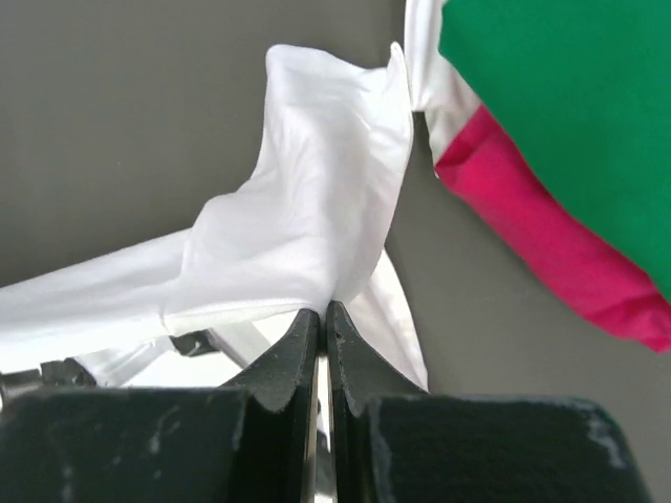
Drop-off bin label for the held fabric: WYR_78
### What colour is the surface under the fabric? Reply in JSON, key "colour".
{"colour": "grey"}

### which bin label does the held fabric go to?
It goes to the bin labelled WYR_78.

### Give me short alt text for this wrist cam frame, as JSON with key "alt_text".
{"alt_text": "Dark gripper jaws pinching fabric above a grey surface, with more fabric at the right"}

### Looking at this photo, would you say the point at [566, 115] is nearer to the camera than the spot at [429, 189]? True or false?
true

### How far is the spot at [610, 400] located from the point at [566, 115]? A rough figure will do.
19 cm

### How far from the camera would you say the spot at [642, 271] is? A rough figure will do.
18 cm

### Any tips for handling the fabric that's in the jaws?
Keep a firm pinch on it and lift slowly so it doesn't slip out or drag.

